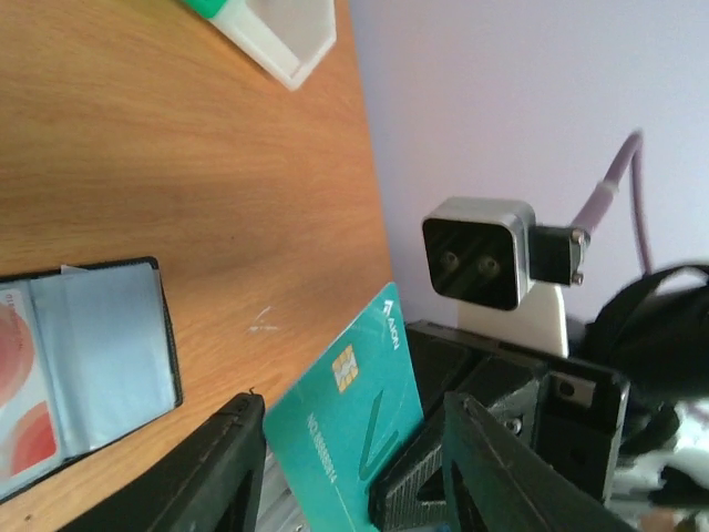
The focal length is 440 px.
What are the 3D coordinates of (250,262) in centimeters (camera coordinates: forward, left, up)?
(39.1, 9.0, 0.1)

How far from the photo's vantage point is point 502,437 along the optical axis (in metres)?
0.07

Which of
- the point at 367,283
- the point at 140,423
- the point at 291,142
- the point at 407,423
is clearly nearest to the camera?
the point at 407,423

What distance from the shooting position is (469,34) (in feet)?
2.21

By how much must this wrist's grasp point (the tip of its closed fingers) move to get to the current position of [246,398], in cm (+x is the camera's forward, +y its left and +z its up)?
(-0.5, 2.2, 0.6)

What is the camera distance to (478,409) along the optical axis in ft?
0.27

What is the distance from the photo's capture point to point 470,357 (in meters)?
0.18

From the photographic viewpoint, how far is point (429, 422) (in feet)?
0.49

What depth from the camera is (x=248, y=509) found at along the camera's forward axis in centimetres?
8.8

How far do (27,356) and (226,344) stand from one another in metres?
0.15

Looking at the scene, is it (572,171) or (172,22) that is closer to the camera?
(172,22)

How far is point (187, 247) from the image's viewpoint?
32.5 cm

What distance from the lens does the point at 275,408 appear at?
97mm

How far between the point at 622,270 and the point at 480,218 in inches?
22.54

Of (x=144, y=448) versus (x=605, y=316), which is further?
(x=144, y=448)

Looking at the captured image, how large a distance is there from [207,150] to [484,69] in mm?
499

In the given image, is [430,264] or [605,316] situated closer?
[430,264]

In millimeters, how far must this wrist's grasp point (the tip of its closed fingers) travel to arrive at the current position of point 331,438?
24

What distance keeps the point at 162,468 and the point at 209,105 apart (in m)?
0.36

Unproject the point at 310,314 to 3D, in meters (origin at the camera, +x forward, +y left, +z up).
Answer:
(0.474, 0.044, -0.056)

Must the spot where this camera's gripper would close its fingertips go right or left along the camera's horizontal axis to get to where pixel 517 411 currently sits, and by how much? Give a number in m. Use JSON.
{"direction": "right", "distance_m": 0.062}

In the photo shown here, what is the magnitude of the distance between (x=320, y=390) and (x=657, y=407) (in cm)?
22.2

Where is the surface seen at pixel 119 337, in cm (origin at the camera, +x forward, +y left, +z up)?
(25.1, 13.5, -4.3)

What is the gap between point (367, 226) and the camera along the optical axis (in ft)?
2.15

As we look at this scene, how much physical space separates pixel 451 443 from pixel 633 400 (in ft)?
0.59

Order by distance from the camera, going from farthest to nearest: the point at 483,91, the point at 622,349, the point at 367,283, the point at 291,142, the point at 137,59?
the point at 483,91 → the point at 367,283 → the point at 291,142 → the point at 137,59 → the point at 622,349

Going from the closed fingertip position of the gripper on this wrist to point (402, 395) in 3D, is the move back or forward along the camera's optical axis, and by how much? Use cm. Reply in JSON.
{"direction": "forward", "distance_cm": 4.2}
